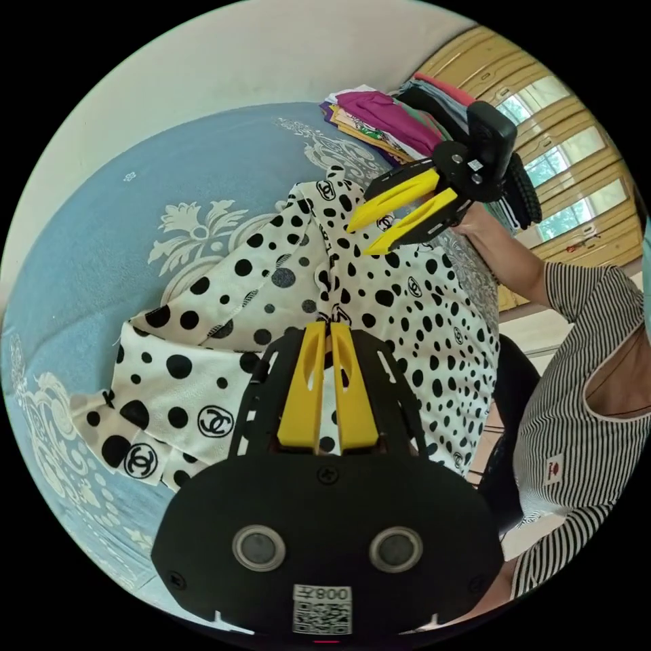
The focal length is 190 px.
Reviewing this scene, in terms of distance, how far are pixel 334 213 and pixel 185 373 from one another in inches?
14.69

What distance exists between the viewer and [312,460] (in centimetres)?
5.1

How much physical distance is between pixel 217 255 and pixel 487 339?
737 millimetres

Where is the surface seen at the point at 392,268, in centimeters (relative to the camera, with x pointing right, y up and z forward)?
(14.0, 13.2, 38.1)

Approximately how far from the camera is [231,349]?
0.232 meters

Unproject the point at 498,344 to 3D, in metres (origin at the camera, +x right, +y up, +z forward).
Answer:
(0.610, -0.049, 0.514)

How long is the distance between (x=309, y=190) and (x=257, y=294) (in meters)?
0.245

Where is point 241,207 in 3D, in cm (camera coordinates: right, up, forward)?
(-15.2, 21.8, 27.4)

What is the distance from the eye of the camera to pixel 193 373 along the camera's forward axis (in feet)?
0.643

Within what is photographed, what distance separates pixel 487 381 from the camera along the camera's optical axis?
46.1cm

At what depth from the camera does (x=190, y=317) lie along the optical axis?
21.1cm

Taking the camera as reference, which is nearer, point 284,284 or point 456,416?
point 284,284

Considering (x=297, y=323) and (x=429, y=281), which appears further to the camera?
(x=429, y=281)

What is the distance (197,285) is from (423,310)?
1.383 ft

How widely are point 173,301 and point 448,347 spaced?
0.543 m

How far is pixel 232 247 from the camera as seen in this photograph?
10.14 inches

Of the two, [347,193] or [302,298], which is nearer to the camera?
[302,298]

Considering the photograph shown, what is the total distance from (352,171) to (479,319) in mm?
575

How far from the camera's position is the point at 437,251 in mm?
427

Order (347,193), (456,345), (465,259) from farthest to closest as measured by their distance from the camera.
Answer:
1. (465,259)
2. (456,345)
3. (347,193)

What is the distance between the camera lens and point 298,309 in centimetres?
28.3

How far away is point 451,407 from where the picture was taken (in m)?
0.371

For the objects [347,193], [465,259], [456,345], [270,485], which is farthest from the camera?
[465,259]
